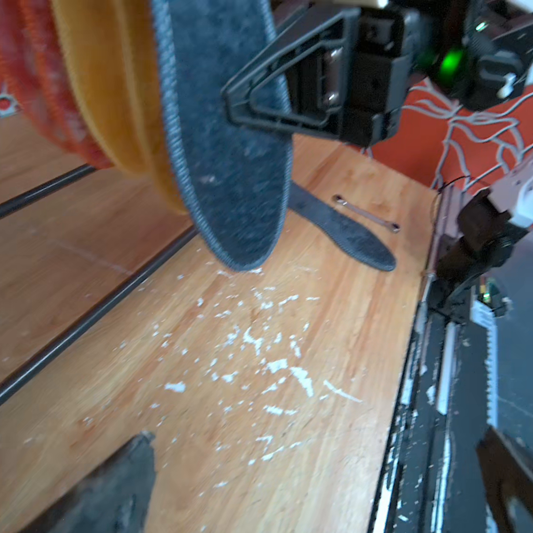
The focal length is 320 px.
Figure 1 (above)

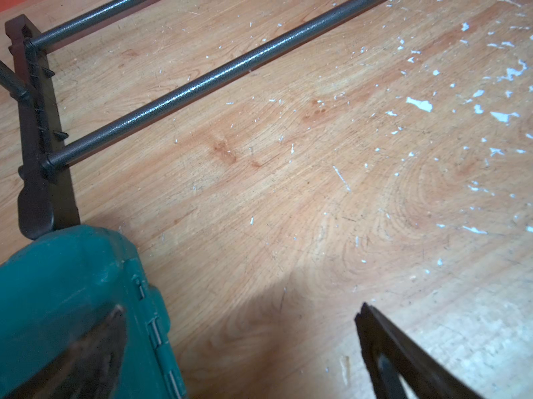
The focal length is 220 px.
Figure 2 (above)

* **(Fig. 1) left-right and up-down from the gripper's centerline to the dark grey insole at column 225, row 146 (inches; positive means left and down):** +2, -3
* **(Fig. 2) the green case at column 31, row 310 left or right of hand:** left
